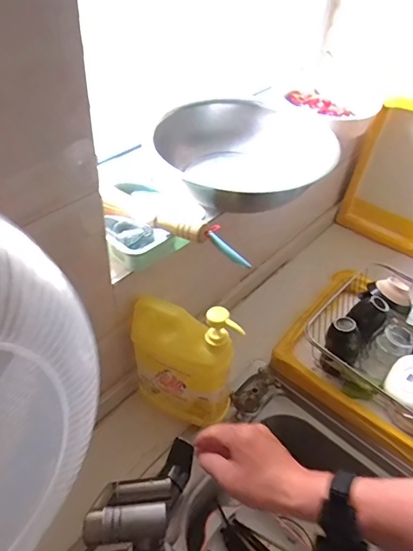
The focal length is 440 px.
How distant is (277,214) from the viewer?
1.093 metres

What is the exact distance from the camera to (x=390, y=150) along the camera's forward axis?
1.015m

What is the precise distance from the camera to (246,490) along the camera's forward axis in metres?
0.471

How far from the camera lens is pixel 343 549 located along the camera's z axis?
44.6cm

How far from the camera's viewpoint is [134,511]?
360 millimetres

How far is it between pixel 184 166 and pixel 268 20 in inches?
23.09

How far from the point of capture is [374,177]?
1097mm

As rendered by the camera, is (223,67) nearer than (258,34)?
No

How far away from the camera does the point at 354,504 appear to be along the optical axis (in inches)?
16.83

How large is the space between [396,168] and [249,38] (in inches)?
20.09

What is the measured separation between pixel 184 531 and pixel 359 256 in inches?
30.41

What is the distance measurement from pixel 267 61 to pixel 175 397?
91.6cm

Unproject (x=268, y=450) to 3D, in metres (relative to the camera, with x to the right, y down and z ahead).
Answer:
(0.071, 0.200, 0.498)

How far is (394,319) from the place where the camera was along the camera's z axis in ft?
2.715

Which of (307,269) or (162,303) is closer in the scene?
(162,303)

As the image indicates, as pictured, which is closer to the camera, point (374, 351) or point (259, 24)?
point (374, 351)

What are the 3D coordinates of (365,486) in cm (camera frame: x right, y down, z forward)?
(16.0, 21.2, 43.8)

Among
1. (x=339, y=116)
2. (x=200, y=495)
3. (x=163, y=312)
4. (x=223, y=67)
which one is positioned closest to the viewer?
(x=163, y=312)

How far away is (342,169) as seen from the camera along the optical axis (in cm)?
101.3

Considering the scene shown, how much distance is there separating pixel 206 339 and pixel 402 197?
0.775 meters

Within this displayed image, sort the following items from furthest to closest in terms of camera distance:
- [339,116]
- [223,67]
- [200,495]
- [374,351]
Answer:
1. [223,67]
2. [339,116]
3. [374,351]
4. [200,495]

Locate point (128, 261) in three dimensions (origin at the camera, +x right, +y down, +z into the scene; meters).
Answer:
(-0.103, -0.019, 0.575)

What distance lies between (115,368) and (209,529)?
33.5cm
